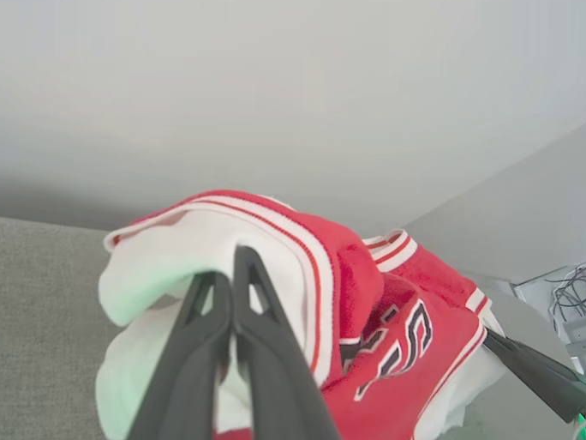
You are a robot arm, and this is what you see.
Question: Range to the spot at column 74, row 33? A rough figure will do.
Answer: 12 in.

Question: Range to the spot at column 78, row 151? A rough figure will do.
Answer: 15 in.

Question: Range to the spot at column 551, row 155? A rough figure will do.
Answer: 26 in.

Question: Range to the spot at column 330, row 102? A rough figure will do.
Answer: 17 in.

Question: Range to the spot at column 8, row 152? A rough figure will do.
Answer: 14 in.

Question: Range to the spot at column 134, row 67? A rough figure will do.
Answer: 13 in.

